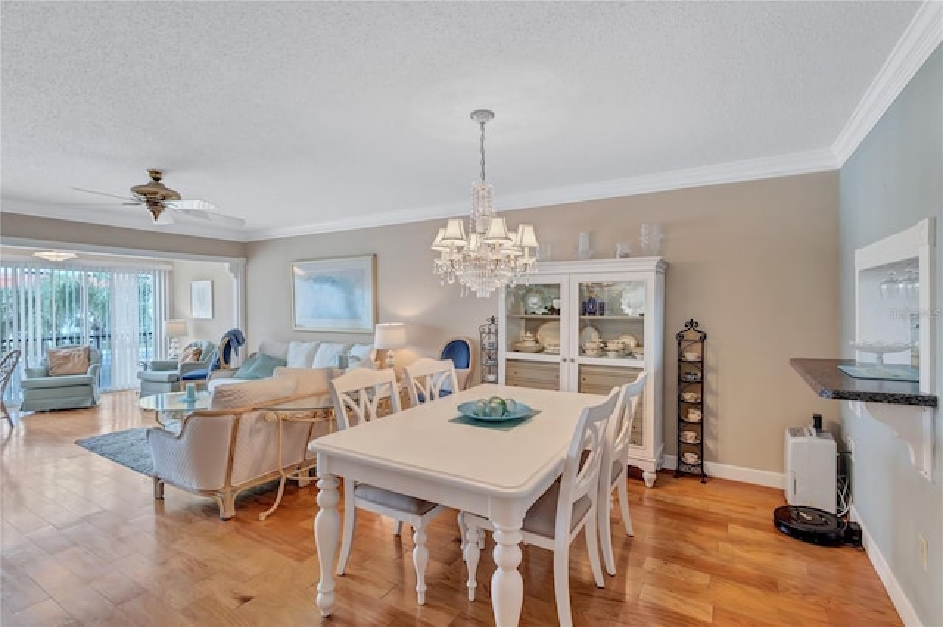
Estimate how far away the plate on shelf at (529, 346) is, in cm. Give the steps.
Endpoints: (514, 345), (543, 347)
Real size: about 24.4 cm
Apparent size = sqrt((543 - 514)^2 + (347 - 345)^2) = 29 px
Focal length: about 450 px
Distance from the camera = focal length * real size / apparent size = 450 * 24.4 / 29 = 378.6 cm
